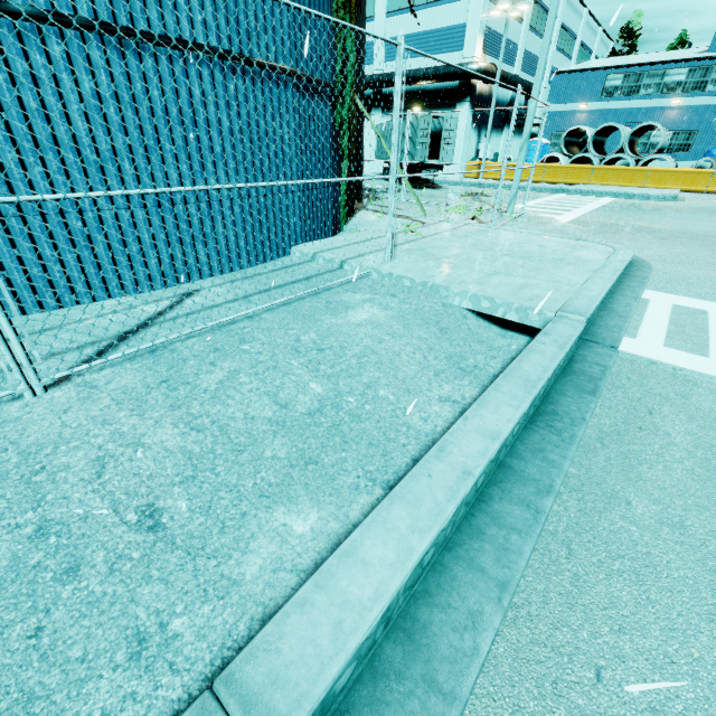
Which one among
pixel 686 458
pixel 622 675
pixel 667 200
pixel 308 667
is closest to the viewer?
pixel 308 667

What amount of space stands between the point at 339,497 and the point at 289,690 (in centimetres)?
131

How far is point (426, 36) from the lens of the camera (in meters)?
26.5

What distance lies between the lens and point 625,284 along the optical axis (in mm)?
6047

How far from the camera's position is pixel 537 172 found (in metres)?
25.7

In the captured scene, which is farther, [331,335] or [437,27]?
[437,27]

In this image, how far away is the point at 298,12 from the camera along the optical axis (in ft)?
19.1

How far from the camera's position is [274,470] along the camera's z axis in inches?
104

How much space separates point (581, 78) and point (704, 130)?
32.0 feet

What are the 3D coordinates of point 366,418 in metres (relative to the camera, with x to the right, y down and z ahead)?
(0.08, 0.55, 3.23)

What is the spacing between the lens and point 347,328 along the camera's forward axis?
14.0ft

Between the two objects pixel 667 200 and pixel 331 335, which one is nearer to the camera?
pixel 331 335

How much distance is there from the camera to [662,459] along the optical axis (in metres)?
2.67

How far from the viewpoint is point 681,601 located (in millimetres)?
1817

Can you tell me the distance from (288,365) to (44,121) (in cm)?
380

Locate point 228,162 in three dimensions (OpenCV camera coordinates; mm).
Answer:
(-1964, -2967, 5441)

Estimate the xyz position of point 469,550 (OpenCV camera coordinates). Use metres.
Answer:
(0.61, 1.05, 1.95)

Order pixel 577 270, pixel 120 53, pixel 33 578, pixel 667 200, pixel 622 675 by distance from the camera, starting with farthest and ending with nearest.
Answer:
pixel 667 200 > pixel 577 270 > pixel 120 53 > pixel 33 578 > pixel 622 675

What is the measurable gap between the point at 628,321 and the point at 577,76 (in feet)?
118

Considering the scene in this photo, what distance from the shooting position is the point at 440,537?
6.21 feet

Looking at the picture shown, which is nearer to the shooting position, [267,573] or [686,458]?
[267,573]

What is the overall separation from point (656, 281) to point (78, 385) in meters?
8.68

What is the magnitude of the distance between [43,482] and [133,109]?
4.41m
